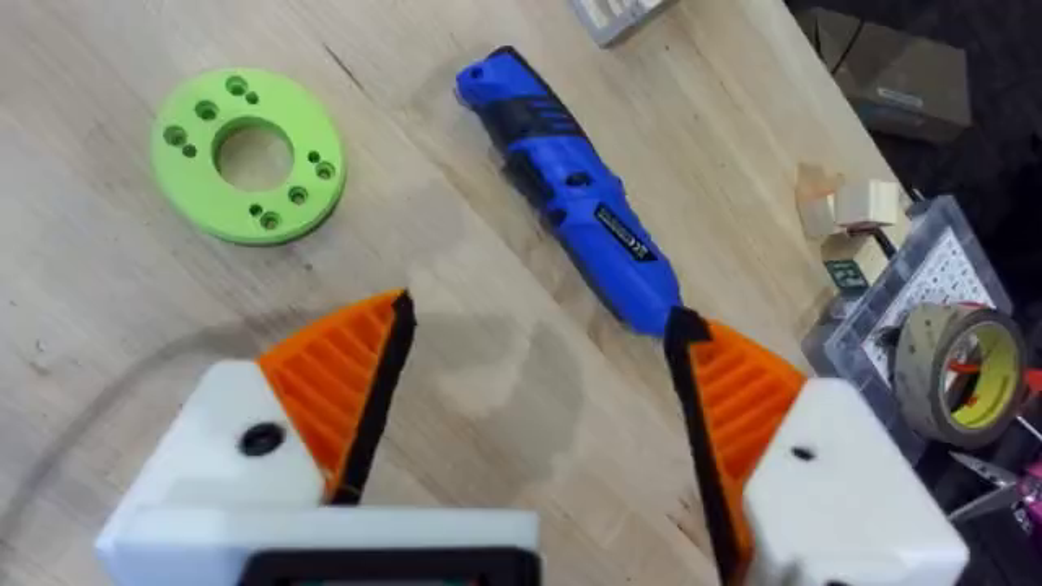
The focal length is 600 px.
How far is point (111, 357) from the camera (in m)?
0.287
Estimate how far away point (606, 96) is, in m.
0.406
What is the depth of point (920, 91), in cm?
170.3
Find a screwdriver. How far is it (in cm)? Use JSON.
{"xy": [569, 192], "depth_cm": 34.9}
